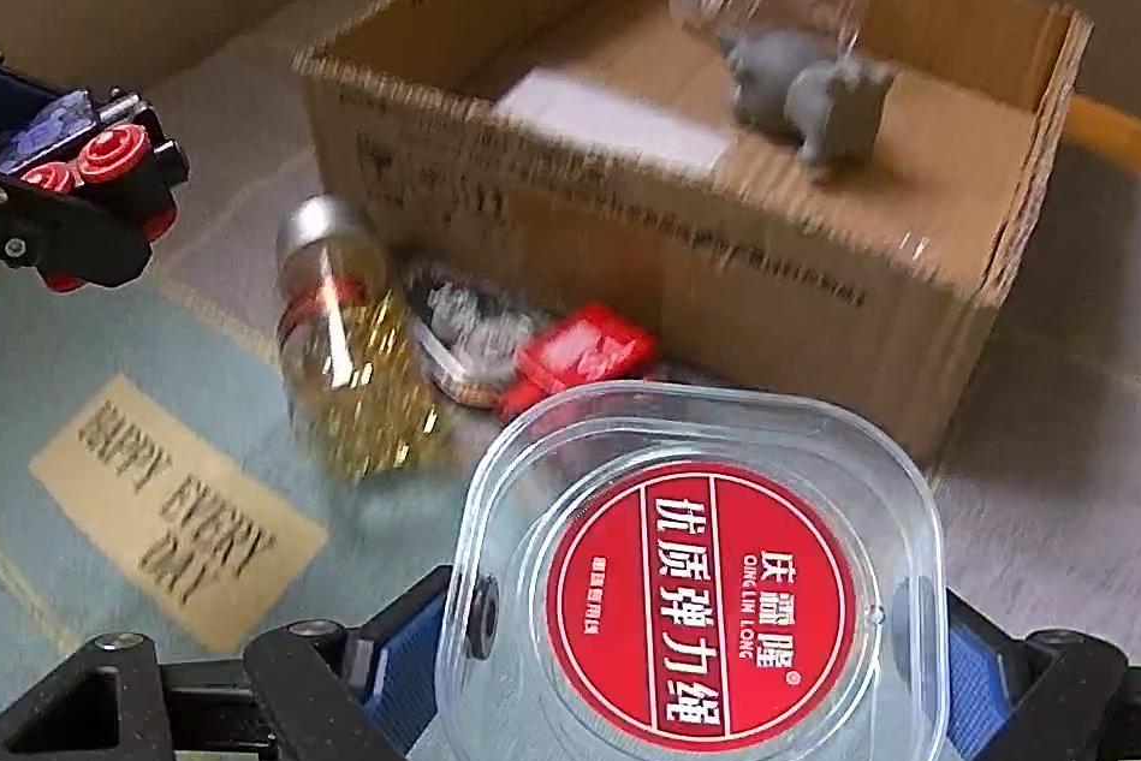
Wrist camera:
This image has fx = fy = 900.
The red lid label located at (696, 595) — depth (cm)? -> The depth is 11 centimetres.
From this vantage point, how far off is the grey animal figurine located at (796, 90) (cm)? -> About 34 centimetres from the camera.
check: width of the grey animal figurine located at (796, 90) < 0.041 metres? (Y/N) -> N.
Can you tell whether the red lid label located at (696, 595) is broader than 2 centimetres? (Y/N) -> Y.
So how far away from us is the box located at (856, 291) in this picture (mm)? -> Maybe 246 millimetres.
